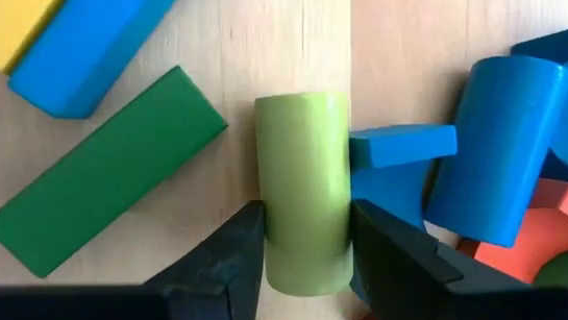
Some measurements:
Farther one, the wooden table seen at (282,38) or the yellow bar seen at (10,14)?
The wooden table.
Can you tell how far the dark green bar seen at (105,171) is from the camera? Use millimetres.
Approx. 93 millimetres.
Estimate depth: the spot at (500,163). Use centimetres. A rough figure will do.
Approx. 11 centimetres.
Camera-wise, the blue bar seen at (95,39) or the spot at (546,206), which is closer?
The blue bar seen at (95,39).
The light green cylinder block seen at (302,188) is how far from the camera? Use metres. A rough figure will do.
Approx. 0.09 metres.
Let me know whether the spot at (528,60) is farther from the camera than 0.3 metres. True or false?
False.
